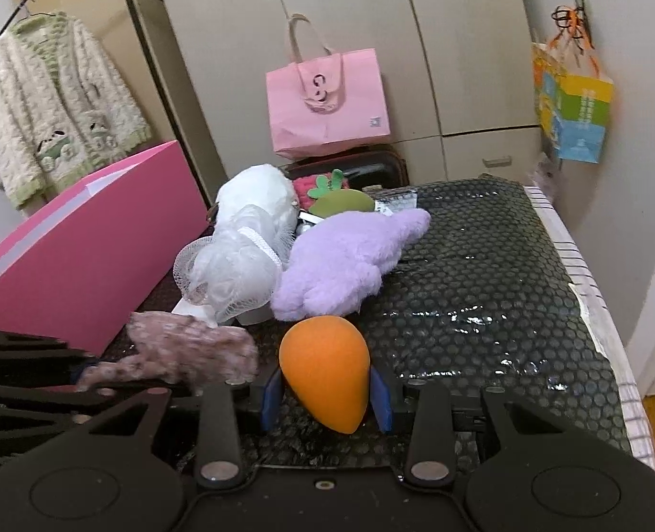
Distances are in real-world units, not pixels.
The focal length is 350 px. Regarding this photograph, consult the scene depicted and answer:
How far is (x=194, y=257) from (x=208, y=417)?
14.1 cm

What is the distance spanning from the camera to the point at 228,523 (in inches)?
1.64

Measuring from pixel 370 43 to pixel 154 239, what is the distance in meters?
0.86

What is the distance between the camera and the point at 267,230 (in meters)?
0.23

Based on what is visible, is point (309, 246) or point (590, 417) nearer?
point (590, 417)

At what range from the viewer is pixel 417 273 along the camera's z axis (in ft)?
0.76

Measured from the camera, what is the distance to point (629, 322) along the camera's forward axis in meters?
0.56

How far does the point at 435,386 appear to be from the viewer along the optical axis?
9.6 cm

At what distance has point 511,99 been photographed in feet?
2.93

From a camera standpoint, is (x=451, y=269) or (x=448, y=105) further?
(x=448, y=105)

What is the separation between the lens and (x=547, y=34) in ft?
2.26

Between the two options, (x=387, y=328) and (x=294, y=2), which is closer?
(x=387, y=328)

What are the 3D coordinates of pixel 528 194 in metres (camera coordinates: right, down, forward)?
(0.194, -0.072, 0.302)

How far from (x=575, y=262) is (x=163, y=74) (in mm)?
1339

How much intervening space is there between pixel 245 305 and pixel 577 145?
73.5cm

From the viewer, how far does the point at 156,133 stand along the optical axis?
1169 mm

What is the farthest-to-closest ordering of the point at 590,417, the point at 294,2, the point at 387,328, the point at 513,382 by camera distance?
the point at 294,2, the point at 387,328, the point at 513,382, the point at 590,417

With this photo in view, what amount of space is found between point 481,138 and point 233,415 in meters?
1.12

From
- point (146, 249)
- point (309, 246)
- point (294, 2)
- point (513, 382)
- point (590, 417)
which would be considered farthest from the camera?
point (294, 2)

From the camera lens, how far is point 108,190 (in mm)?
264

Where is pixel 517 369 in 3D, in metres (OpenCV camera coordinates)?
(0.093, 0.049, 0.151)

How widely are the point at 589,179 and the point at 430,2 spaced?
63.7cm

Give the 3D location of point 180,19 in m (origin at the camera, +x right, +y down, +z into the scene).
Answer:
(-0.450, -0.776, 0.844)
